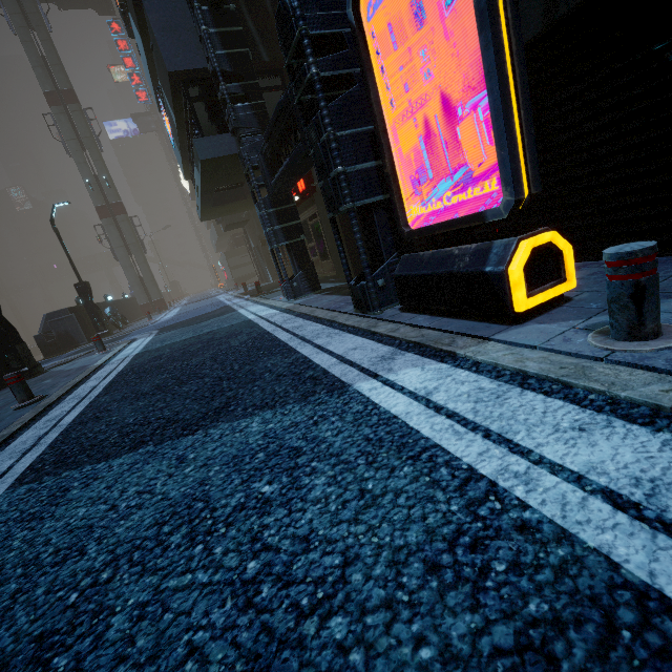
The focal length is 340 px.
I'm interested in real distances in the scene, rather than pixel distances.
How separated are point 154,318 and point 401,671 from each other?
24.1 metres

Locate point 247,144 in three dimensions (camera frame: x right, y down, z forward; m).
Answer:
(-2.09, -4.52, 7.92)

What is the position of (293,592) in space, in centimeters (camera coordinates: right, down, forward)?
(-15, 90, 117)

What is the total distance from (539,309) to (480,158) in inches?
119

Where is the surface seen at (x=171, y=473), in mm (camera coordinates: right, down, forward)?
(-1079, 900, 2207)

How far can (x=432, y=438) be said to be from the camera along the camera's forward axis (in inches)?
69.4

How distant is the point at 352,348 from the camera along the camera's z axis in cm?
364

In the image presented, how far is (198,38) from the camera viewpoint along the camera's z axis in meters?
7.69

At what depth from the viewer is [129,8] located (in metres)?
10.8

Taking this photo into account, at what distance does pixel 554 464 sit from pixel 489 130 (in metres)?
4.74

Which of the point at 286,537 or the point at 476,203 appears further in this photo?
the point at 476,203

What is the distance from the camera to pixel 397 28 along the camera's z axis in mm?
5215

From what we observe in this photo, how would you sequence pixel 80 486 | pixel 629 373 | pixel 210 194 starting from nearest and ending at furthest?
pixel 629 373, pixel 80 486, pixel 210 194

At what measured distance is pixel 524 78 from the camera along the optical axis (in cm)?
246

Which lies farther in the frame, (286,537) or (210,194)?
(210,194)

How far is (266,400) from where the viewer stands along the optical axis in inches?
115

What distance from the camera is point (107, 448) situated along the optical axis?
9.61ft

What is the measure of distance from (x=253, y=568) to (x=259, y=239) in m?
20.8

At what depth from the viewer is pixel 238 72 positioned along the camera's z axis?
7.63 m

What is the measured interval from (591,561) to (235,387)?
3.09 metres

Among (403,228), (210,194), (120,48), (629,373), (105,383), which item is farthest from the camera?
(120,48)

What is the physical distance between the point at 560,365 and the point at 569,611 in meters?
1.46

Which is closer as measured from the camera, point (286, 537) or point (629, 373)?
point (286, 537)
